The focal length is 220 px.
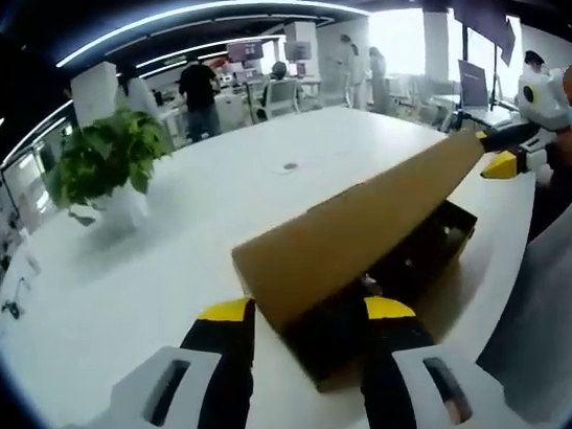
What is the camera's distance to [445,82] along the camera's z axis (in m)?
2.997

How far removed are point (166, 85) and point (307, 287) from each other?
655.6 cm

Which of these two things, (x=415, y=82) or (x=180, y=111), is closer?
(x=180, y=111)

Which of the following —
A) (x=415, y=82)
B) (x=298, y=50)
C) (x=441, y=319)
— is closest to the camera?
(x=441, y=319)

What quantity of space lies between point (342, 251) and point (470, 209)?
45.0 cm

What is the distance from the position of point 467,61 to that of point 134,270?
1469 millimetres

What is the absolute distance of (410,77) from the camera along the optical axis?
11.160 feet

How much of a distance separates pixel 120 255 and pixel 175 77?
6.232 metres

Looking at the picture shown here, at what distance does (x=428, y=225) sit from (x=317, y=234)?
10.12 inches

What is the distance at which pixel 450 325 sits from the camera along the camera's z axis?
201 millimetres

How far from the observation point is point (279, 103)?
2.477m

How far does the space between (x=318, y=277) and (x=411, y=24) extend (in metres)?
5.676

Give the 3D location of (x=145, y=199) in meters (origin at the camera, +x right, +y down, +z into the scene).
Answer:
(-0.450, -0.041, 0.604)

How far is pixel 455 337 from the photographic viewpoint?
0.186 meters

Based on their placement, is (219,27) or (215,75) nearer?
(215,75)

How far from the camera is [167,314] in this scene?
288 mm

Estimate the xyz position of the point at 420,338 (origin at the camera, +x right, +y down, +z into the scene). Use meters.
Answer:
(0.050, 0.049, 0.063)

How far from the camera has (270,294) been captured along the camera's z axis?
8.7cm

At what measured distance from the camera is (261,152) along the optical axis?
74.2 cm

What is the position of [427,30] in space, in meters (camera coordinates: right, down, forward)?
(2.882, -3.864, 2.693)

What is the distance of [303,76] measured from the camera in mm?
3314

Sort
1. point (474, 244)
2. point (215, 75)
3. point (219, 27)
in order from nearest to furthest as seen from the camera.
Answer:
1. point (474, 244)
2. point (215, 75)
3. point (219, 27)
